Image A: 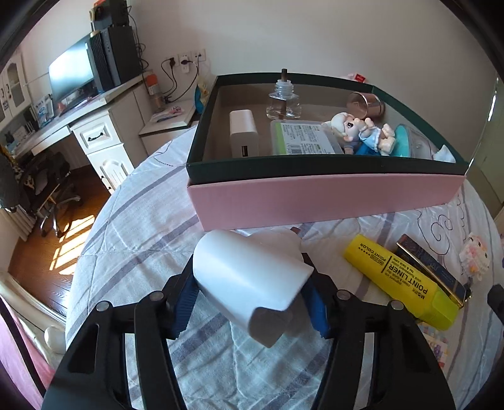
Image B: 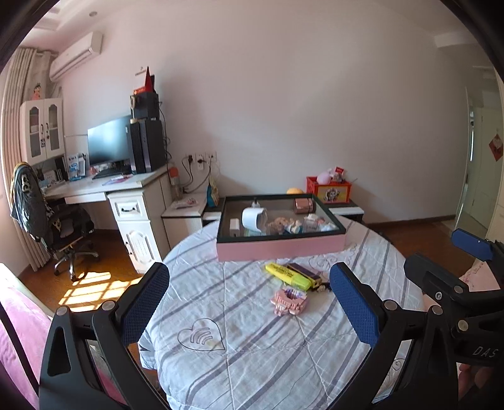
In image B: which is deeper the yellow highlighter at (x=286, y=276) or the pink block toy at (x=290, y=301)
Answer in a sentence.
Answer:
From the camera's viewpoint, the farther of the yellow highlighter at (x=286, y=276) and the pink block toy at (x=290, y=301) is the yellow highlighter.
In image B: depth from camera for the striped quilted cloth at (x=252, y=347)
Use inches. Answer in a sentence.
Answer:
The camera sees the striped quilted cloth at (x=252, y=347) at a depth of 8.2 inches.
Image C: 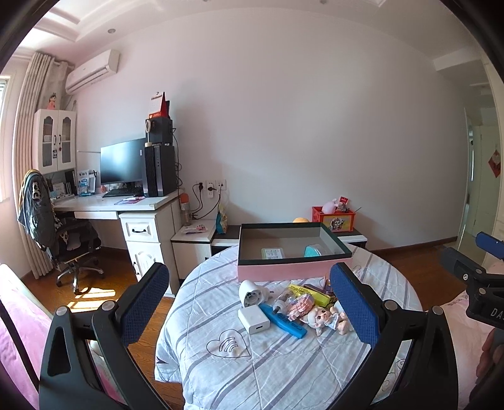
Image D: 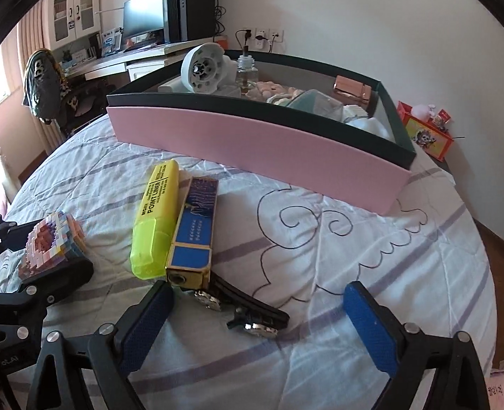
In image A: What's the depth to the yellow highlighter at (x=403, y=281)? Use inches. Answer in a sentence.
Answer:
Judging by eye, the yellow highlighter at (x=403, y=281) is 3.3 inches from the camera.
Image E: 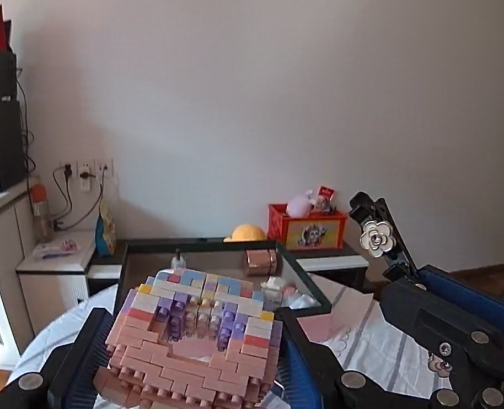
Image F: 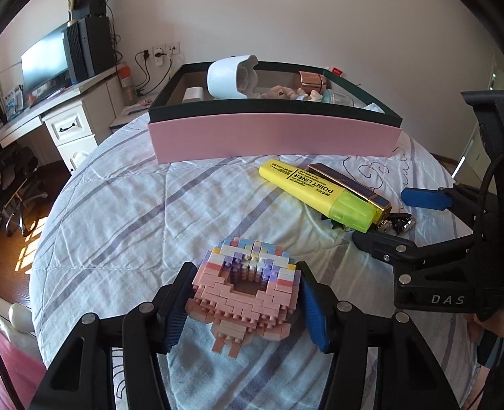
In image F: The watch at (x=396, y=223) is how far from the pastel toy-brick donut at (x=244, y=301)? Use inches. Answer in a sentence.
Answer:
Between the pastel toy-brick donut at (x=244, y=301) and the watch at (x=396, y=223), the distance is 5.5 inches.
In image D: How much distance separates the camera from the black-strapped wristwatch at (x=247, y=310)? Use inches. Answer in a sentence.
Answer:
Seen from the camera, the black-strapped wristwatch at (x=247, y=310) lies at a depth of 3.6 inches.
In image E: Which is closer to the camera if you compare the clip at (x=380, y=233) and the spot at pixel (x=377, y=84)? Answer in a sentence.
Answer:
The nearer to the camera, of the clip at (x=380, y=233) and the spot at pixel (x=377, y=84), is the clip at (x=380, y=233).
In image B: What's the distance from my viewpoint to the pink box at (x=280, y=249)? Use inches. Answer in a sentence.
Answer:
The estimated depth of the pink box at (x=280, y=249) from the camera is 15.1 inches.
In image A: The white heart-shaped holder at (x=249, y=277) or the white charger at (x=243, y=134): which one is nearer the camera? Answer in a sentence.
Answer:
Of the two, the white heart-shaped holder at (x=249, y=277) and the white charger at (x=243, y=134), the one nearest the camera is the white heart-shaped holder.
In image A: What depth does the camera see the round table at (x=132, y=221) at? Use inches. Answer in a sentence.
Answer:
The camera depth at the round table at (x=132, y=221) is 5.6 inches.
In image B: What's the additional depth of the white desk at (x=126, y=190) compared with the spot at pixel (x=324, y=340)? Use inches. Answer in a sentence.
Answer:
The depth of the white desk at (x=126, y=190) exceeds that of the spot at pixel (x=324, y=340) by 32.1 inches.
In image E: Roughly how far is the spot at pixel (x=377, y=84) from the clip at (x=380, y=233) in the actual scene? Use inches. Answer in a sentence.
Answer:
The distance separating the spot at pixel (x=377, y=84) and the clip at (x=380, y=233) is roughly 68.1 inches.
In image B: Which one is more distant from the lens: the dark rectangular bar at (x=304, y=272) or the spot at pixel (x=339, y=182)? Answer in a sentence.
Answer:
Of the dark rectangular bar at (x=304, y=272) and the spot at pixel (x=339, y=182), the one with the larger depth is the spot at pixel (x=339, y=182).
